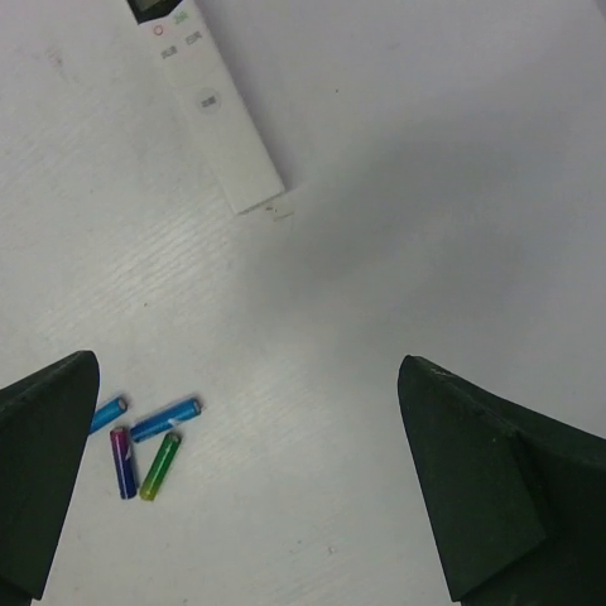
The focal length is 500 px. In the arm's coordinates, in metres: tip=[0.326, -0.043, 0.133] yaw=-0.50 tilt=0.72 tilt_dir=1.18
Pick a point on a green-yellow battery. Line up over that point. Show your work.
Green-yellow battery: pixel (171, 445)
Going straight down, the gripper lands at: (272, 300)
Error right in the picture: about -0.057 m
Error up in the picture: about -0.085 m
Picture right, in the arm's axes = (cos(yaw), sin(yaw)) = (cos(-0.50), sin(-0.50)) = (0.878, -0.479)
Picture up, in the arm's axes = (-sin(yaw), cos(yaw)) = (0.479, 0.878)
Move = error right * picture right + error up * picture up = -0.057 * (0.878, -0.479) + (-0.085) * (0.479, 0.878) = (-0.091, -0.047) m
New position = tip + move = (0.326, -0.043) + (-0.091, -0.047) = (0.235, -0.090) m
Length of the move = sqrt((-0.091)^2 + (-0.047)^2) = 0.102 m
Already lined up (within 0.02 m)? 0.102 >= 0.02, so no
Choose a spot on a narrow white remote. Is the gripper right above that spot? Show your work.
Narrow white remote: pixel (173, 25)
Going straight down, the gripper lands at: (272, 300)
Error right in the picture: about -0.051 m
Error up in the picture: about 0.141 m
Picture right, in the arm's axes = (cos(yaw), sin(yaw)) = (cos(-0.50), sin(-0.50)) = (0.878, -0.479)
Picture up, in the arm's axes = (-sin(yaw), cos(yaw)) = (0.479, 0.878)
Move = error right * picture right + error up * picture up = -0.051 * (0.878, -0.479) + 0.141 * (0.479, 0.878) = (0.023, 0.148) m
New position = tip + move = (0.326, -0.043) + (0.023, 0.148) = (0.349, 0.105) m
Length of the move = sqrt(0.023^2 + 0.148^2) = 0.150 m
Lined up (within 0.02 m)? 0.150 >= 0.02, so no
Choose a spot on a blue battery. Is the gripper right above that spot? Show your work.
Blue battery: pixel (171, 417)
Going straight down, the gripper lands at: (272, 300)
Error right in the picture: about -0.057 m
Error up in the picture: about -0.067 m
Picture right, in the arm's axes = (cos(yaw), sin(yaw)) = (cos(-0.50), sin(-0.50)) = (0.878, -0.479)
Picture up, in the arm's axes = (-sin(yaw), cos(yaw)) = (0.479, 0.878)
Move = error right * picture right + error up * picture up = -0.057 * (0.878, -0.479) + (-0.067) * (0.479, 0.878) = (-0.082, -0.032) m
New position = tip + move = (0.326, -0.043) + (-0.082, -0.032) = (0.244, -0.075) m
Length of the move = sqrt((-0.082)^2 + (-0.032)^2) = 0.088 m
Lined up (within 0.02 m)? 0.088 >= 0.02, so no
